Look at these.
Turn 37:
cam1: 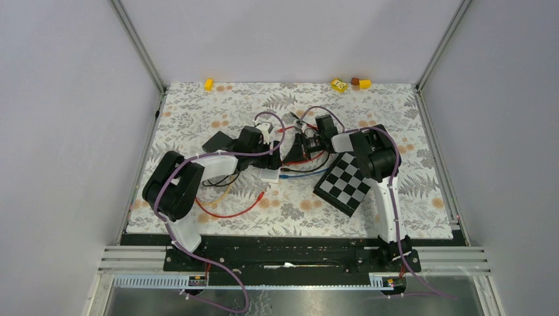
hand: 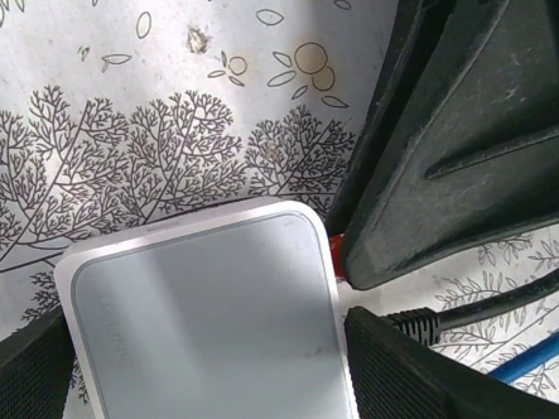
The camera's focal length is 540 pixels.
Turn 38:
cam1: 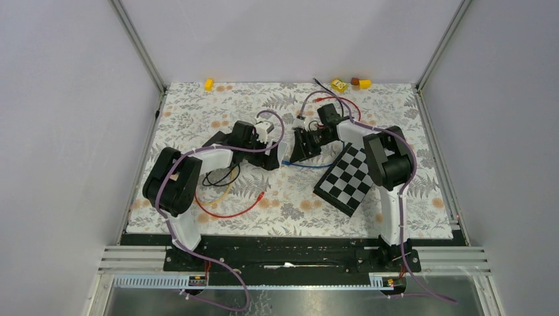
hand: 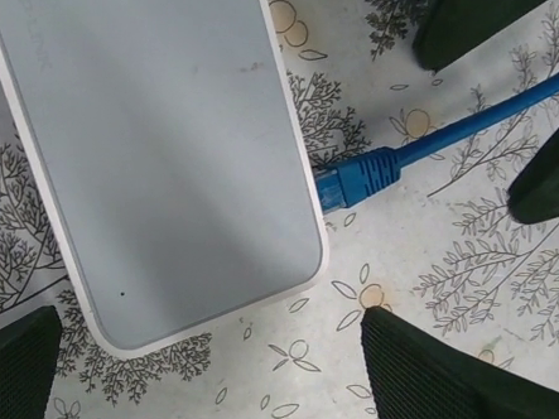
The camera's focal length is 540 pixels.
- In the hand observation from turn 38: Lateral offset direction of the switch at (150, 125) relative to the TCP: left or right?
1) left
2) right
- 1) left
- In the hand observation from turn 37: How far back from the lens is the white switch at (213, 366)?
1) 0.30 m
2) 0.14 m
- 2) 0.14 m
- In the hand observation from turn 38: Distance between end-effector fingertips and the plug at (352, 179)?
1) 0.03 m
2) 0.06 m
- 2) 0.06 m
